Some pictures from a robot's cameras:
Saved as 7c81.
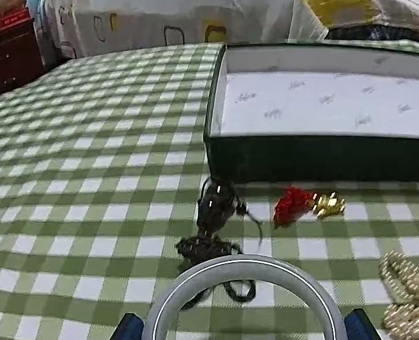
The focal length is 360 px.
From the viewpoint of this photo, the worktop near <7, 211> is 231 millimetres away.
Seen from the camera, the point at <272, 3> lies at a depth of 611 millimetres.
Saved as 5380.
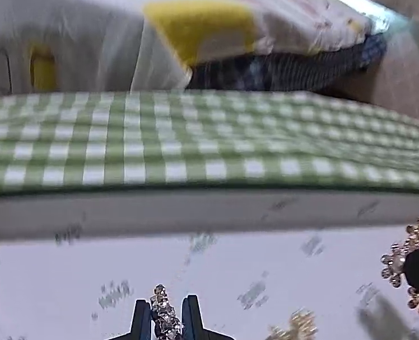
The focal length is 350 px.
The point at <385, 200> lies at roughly 226 millimetres from the camera.
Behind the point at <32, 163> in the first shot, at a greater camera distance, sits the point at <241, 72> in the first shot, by 104 millimetres.
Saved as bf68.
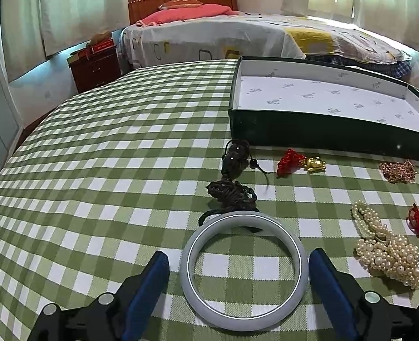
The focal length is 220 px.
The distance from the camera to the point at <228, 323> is 85 millimetres.
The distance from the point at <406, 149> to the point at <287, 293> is 191 millimetres.
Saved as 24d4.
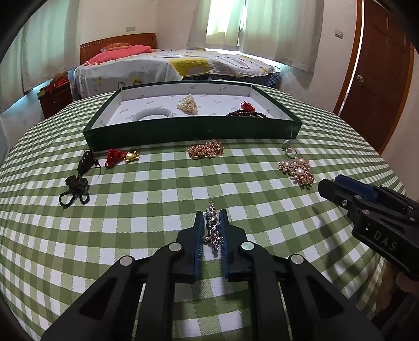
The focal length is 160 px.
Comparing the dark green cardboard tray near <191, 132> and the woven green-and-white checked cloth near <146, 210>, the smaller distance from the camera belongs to the woven green-and-white checked cloth.
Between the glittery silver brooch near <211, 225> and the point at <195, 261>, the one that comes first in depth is the point at <195, 261>.
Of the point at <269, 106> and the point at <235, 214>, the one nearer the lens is the point at <235, 214>.
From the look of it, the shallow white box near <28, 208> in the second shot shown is 164 millimetres from the camera.
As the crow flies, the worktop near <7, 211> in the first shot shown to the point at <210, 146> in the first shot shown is 156 millimetres.
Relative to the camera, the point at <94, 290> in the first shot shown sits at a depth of 167 millimetres.
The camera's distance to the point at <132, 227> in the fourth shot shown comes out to 118 millimetres.
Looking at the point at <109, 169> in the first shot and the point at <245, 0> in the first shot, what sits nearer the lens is the point at <109, 169> in the first shot.
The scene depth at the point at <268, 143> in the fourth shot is 227 millimetres.
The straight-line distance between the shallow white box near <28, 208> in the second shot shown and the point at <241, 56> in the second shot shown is 441 millimetres.
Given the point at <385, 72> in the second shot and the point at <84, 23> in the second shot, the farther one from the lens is the point at <385, 72> in the second shot.
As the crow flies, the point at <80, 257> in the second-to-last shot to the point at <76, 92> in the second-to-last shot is 2448 millimetres.
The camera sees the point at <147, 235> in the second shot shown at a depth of 191 millimetres.
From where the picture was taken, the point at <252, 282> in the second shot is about 179 millimetres away.
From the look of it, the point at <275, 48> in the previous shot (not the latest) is 531 millimetres from the camera.
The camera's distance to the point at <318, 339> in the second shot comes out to 157 millimetres.
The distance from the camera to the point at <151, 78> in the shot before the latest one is 394 millimetres.
